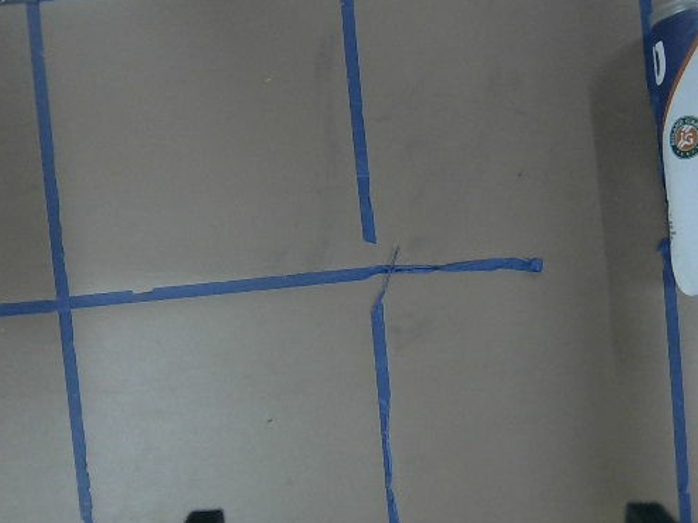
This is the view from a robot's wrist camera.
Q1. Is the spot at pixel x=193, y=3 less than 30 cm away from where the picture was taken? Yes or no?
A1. No

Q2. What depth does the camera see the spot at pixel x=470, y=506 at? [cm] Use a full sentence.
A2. The estimated depth of the spot at pixel x=470, y=506 from the camera is 52.3 cm.

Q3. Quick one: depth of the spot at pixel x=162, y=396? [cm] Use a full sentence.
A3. The spot at pixel x=162, y=396 lies at roughly 52.2 cm from the camera.

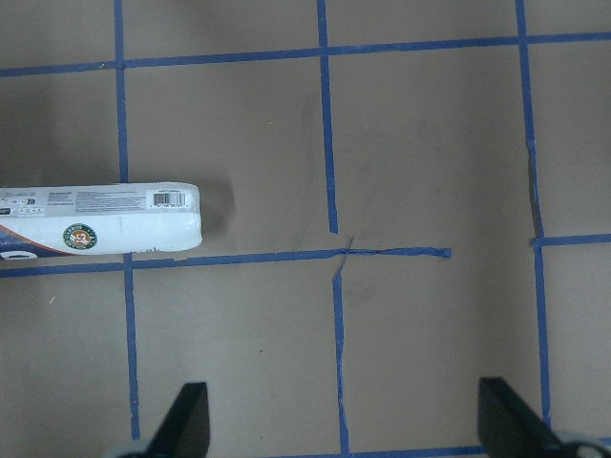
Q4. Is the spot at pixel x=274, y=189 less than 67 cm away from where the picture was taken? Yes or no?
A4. Yes

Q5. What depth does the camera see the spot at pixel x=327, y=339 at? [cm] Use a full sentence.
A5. The estimated depth of the spot at pixel x=327, y=339 from the camera is 52.2 cm.

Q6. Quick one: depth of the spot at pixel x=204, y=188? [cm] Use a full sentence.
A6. The spot at pixel x=204, y=188 lies at roughly 52.4 cm from the camera.

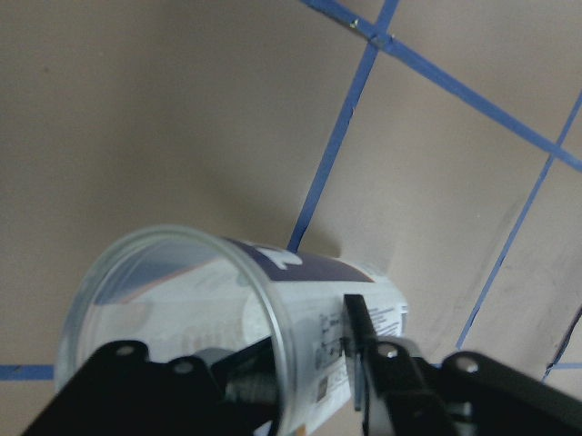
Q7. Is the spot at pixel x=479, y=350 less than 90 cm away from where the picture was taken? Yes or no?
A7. Yes

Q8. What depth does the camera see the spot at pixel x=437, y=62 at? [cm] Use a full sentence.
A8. The estimated depth of the spot at pixel x=437, y=62 from the camera is 28.7 cm.

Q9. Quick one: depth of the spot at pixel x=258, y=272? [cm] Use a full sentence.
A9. The spot at pixel x=258, y=272 lies at roughly 12.9 cm from the camera.

